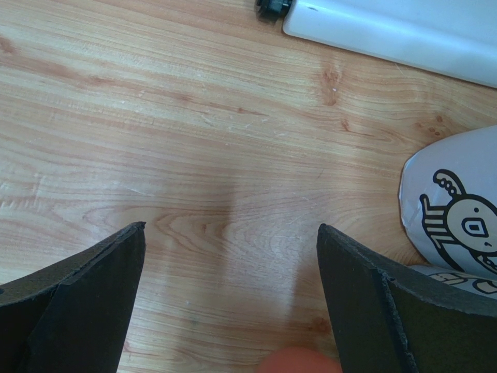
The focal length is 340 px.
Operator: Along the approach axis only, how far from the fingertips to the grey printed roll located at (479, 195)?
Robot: 1.3 inches.
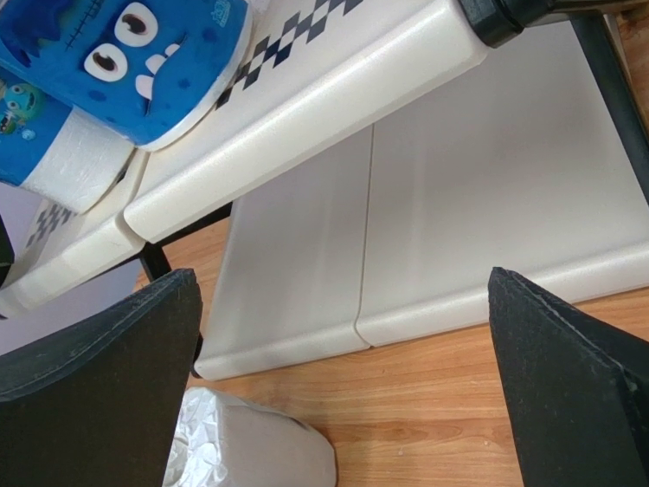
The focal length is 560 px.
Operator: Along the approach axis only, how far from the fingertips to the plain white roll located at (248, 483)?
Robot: 0.6 inches.
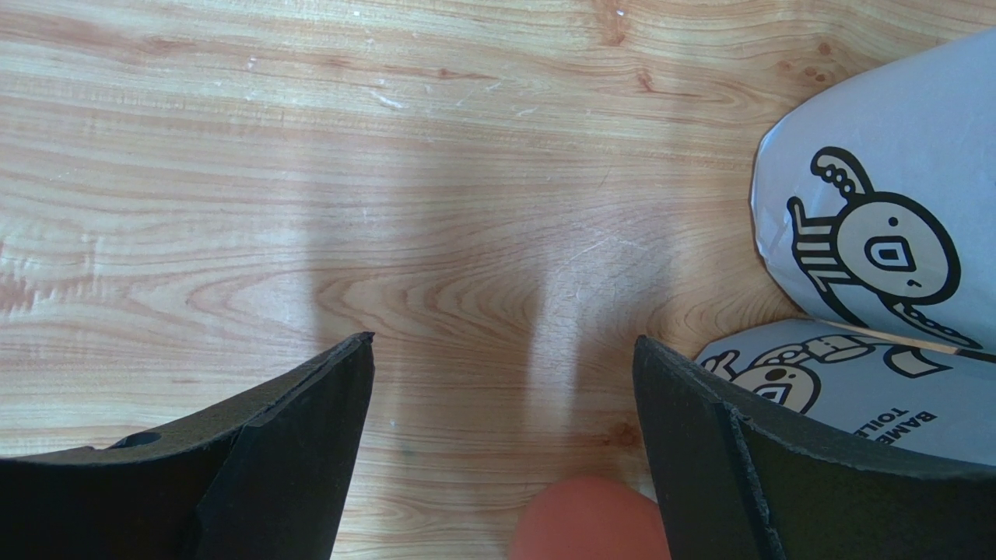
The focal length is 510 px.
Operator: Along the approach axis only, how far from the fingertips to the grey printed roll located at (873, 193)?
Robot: 1.4 inches.
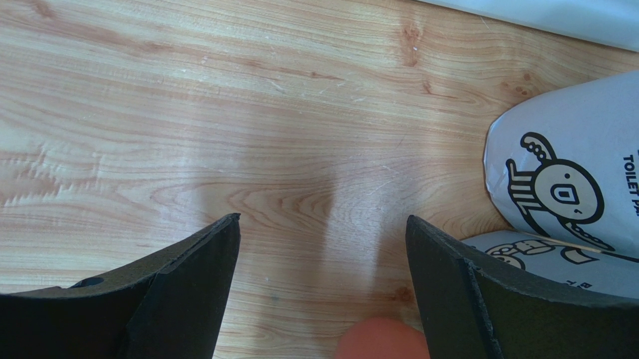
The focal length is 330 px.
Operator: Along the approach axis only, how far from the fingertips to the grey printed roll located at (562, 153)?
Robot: 1.5 inches.
